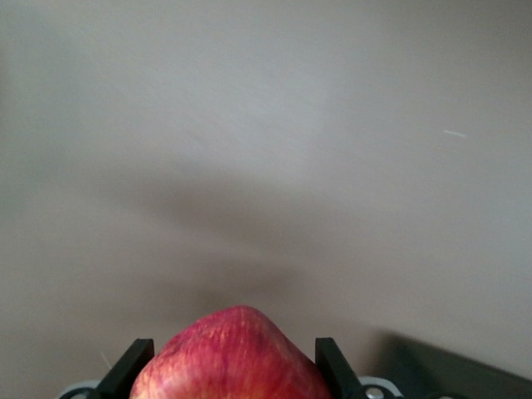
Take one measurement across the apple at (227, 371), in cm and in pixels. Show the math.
Real size ≈ 5.7 cm
Edge pixels: (141, 371), (319, 371)
Apparent size = 319 - 141 = 178 px
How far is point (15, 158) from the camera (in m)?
0.29
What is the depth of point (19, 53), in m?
0.27
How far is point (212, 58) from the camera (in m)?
0.28
